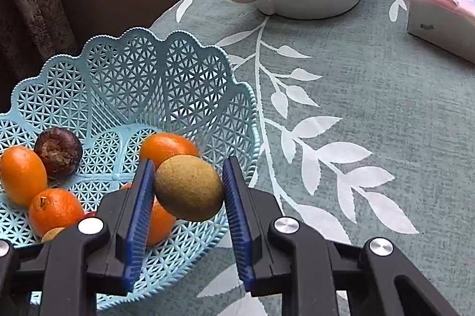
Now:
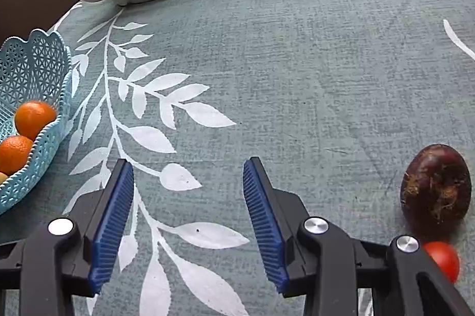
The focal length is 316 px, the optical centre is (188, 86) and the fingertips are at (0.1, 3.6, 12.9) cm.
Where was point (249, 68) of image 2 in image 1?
[435, 165]
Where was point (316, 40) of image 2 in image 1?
out of view
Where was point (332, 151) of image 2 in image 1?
out of view
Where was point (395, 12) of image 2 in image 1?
out of view
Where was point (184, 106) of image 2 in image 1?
[366, 195]
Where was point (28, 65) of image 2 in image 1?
[156, 70]
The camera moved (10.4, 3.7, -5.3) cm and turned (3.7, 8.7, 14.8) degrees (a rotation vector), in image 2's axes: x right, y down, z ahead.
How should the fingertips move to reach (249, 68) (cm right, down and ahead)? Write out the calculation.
In image 1: (435, 165)
Lens distortion: too large to triangulate
Depth: about 23.4 cm
Right of the camera = (x - centre x) * depth / focal length = (249 - 188) * 23.4 / 316 = 4.5 cm
Down from the camera = (y - centre y) * depth / focal length = (68 - 86) * 23.4 / 316 = -1.3 cm
Offset = (right, down, depth) - fingertips = (4.5, -1.3, 23.4) - (0.1, 3.6, 12.9) = (4.4, -4.9, 10.5) cm
Between the fingers? no
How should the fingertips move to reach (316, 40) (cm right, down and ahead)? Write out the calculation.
In image 1: out of view, so can't triangulate
Depth: about 22.8 cm
Right of the camera: about 9.9 cm
Down from the camera: about -3.5 cm
Offset = (right, down, depth) - fingertips = (9.9, -3.5, 22.8) - (0.1, 3.6, 12.9) = (9.8, -7.1, 9.9) cm
Between the fingers? no
